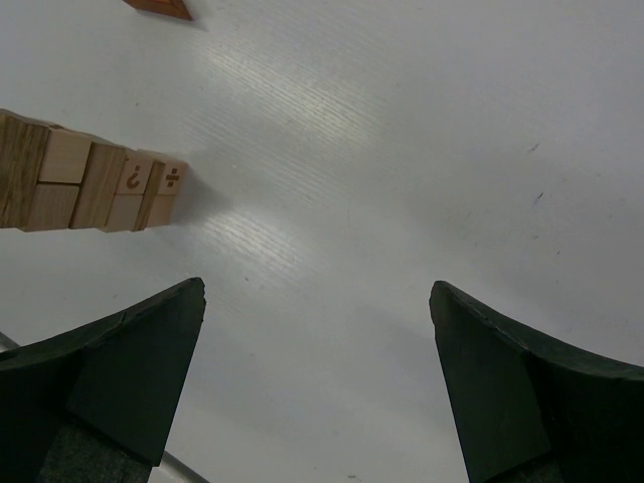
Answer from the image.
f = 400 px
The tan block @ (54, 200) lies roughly 185 millimeters from the fingertips.
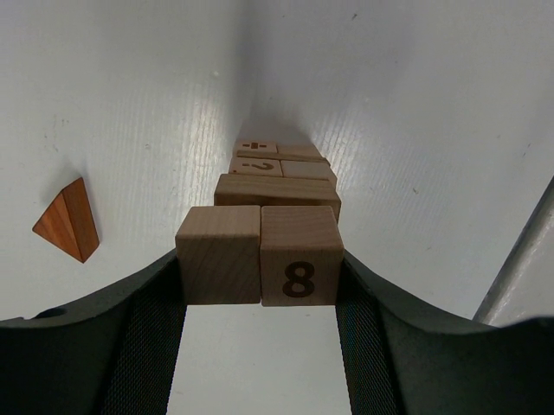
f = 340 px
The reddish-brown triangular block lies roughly 167 millimeters from the fingertips.
